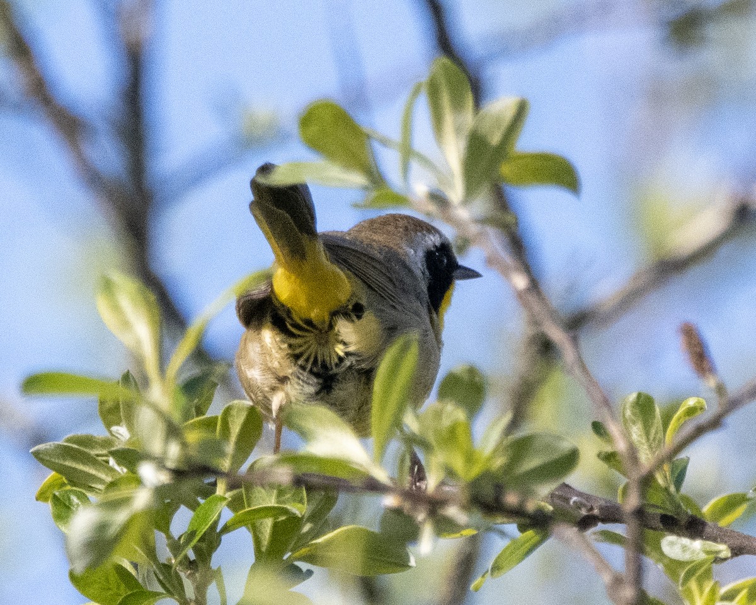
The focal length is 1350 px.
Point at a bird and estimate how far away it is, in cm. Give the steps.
Position in the image: (340, 306)
Opposite edges: (261, 411), (411, 217)
Apparent size = sqrt((411 - 261)**2 + (411 - 217)**2) = 245 px
Physical size ~ 5.3 cm
Distance from the camera = focal length * physical size / apparent size = 1350 * 5.3 / 245 = 29.2 cm
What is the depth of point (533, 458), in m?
0.170
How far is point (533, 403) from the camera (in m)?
0.368
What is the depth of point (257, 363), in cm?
29.9
